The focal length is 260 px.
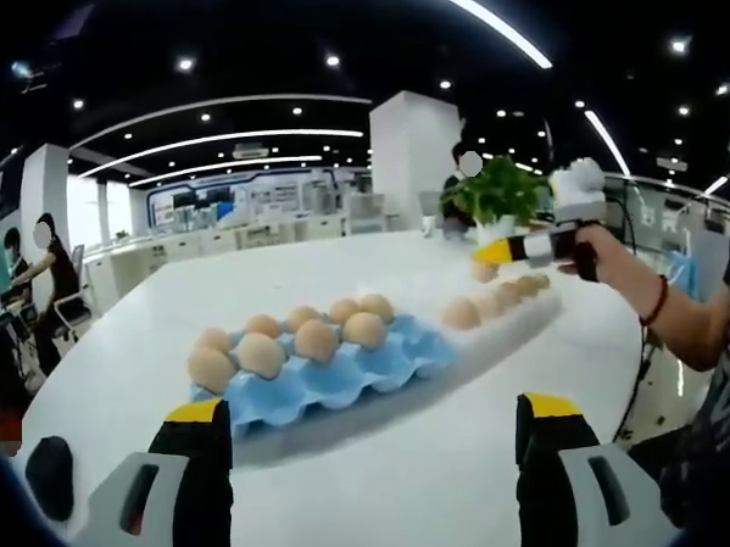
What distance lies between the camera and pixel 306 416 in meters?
0.189

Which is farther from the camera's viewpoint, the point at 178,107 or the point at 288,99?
the point at 288,99

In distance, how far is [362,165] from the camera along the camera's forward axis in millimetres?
6024

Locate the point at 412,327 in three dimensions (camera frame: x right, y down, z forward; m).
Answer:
(0.051, 0.057, 0.270)

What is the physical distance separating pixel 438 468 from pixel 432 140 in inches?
156.60

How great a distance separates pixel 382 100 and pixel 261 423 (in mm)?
4566

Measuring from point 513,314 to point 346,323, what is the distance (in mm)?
207

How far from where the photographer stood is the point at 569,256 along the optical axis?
0.237 m

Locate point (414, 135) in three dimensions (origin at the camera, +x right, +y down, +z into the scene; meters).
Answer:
(0.700, -1.956, 3.268)

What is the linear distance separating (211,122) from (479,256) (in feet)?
17.086

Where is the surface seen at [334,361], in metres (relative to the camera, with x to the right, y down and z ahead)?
(-0.026, 0.075, 0.212)

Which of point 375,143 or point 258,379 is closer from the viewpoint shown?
point 258,379

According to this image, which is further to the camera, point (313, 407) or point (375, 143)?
point (375, 143)

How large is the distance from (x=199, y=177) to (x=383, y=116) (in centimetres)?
445.8

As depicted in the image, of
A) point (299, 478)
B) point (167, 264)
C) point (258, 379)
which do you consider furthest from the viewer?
point (167, 264)

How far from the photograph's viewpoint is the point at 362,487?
123mm

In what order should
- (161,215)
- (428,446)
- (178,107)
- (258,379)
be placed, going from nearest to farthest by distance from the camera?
(428,446)
(258,379)
(178,107)
(161,215)

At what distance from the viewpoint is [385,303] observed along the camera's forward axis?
1.013 feet

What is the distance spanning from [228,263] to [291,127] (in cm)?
494.4

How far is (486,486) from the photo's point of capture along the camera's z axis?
4.32 inches

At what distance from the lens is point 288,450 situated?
0.153 metres

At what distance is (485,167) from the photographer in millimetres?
776

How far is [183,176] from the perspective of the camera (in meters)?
4.801
